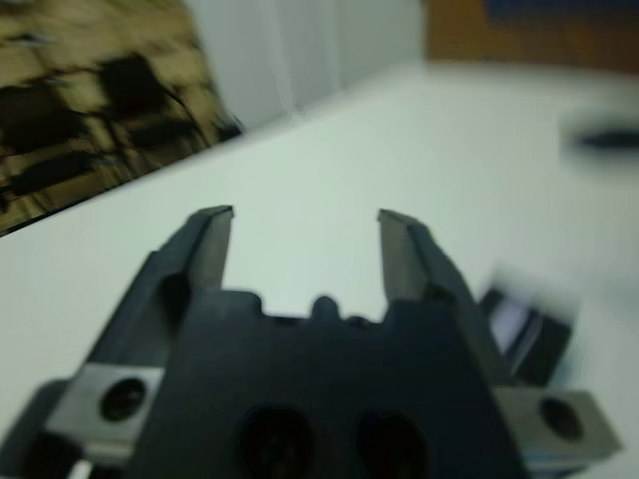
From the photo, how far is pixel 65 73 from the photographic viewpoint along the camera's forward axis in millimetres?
1851

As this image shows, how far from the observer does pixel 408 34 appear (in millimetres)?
2139

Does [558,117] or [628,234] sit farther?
[558,117]

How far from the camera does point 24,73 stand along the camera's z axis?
1748 millimetres

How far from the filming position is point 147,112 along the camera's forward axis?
6.795ft

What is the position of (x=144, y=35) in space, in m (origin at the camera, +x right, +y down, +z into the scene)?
(-1.074, -1.401, 1.985)

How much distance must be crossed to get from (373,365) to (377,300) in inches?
8.22

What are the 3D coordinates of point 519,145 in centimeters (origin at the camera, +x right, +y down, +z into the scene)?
(33.0, -14.6, 44.5)

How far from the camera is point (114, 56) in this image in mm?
1950

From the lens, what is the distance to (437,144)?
490mm

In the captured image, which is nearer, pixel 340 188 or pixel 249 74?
pixel 340 188

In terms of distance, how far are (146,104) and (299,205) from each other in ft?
7.116

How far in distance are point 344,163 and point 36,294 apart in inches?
17.12

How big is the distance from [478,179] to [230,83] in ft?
8.001

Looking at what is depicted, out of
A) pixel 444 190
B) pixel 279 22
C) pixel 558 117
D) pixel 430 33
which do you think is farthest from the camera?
pixel 279 22

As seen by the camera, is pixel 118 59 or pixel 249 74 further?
pixel 249 74

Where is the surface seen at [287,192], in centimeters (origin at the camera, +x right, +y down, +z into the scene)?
(-2.2, -7.1, 42.6)

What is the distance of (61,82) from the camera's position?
1.853 meters

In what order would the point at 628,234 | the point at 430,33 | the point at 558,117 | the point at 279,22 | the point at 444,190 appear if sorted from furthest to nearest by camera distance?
1. the point at 279,22
2. the point at 430,33
3. the point at 558,117
4. the point at 444,190
5. the point at 628,234

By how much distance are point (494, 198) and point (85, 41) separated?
2512mm

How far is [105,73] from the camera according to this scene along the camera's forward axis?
1.830 metres

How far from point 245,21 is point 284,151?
2245 mm

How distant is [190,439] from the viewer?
0.038 m
